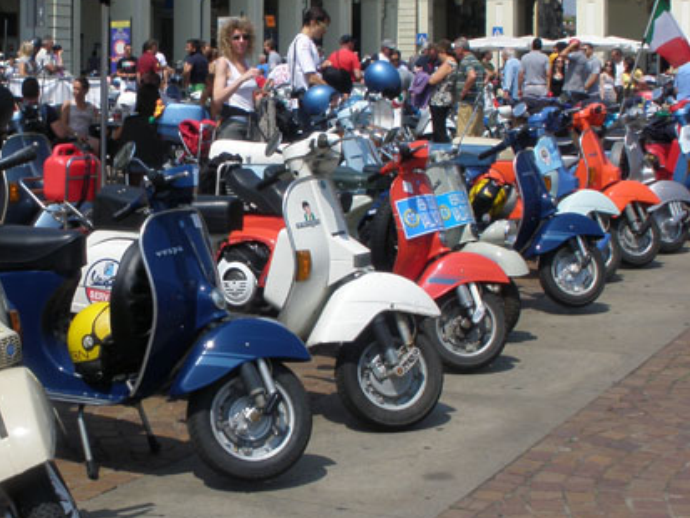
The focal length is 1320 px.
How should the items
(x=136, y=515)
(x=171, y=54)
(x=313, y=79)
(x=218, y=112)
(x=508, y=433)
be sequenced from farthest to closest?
1. (x=171, y=54)
2. (x=218, y=112)
3. (x=313, y=79)
4. (x=508, y=433)
5. (x=136, y=515)

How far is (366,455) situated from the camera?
5331 millimetres

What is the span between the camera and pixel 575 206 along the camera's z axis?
336 inches

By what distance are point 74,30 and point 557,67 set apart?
2333 centimetres

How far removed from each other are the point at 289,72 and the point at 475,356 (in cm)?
529

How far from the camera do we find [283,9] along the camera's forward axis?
168 ft

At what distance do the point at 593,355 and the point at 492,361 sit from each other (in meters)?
0.71

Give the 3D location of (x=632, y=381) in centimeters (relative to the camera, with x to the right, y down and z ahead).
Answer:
(140, 60, 659)

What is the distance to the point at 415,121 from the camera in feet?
24.7

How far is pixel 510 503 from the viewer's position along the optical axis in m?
4.73

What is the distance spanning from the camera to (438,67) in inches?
698

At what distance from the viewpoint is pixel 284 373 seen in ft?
15.7

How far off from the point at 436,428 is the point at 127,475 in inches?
55.2

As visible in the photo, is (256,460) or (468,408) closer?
(256,460)

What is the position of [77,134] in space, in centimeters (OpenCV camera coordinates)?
(-246, -114, 1200)

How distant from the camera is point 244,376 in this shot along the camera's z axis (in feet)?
15.3

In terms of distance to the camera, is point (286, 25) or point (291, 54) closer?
point (291, 54)

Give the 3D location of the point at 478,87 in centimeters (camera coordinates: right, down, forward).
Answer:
(224, -288, 2232)

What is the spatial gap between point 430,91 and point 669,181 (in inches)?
259

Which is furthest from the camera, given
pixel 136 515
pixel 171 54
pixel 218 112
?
pixel 171 54

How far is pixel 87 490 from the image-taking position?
4.82 meters

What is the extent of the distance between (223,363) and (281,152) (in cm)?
180
